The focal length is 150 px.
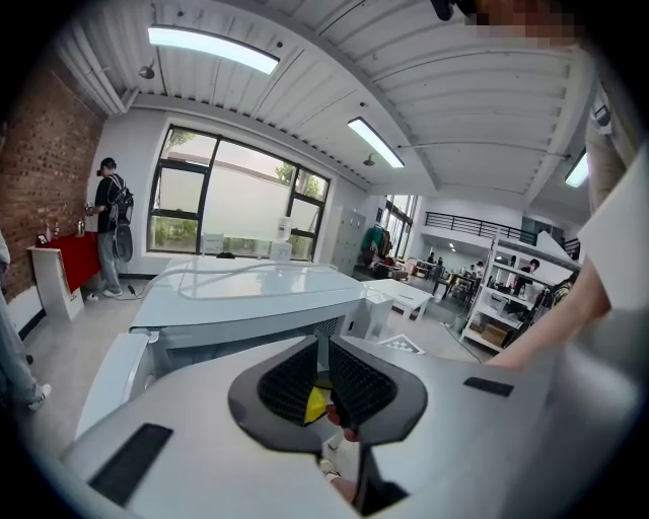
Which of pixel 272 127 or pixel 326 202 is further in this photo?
pixel 326 202

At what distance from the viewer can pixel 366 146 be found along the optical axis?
2.333 m

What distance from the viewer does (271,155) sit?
2.653m

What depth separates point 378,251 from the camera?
4655mm

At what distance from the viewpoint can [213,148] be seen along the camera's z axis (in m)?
1.975

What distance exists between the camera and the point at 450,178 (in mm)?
2369

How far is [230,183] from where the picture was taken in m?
2.406

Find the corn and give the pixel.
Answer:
[316, 403]

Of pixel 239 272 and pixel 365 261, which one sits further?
pixel 365 261

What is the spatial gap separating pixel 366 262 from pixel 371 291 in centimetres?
446.5

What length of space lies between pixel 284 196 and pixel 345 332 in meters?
3.376

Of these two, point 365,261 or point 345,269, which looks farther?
point 365,261

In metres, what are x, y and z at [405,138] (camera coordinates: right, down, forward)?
(1.079, -1.652, 1.572)

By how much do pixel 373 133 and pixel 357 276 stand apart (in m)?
3.442

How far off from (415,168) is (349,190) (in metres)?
1.695

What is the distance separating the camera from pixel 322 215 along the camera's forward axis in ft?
12.630

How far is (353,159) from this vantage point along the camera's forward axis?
9.614 feet

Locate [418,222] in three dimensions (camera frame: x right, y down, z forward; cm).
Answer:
(322.8, -136.3, 468.9)
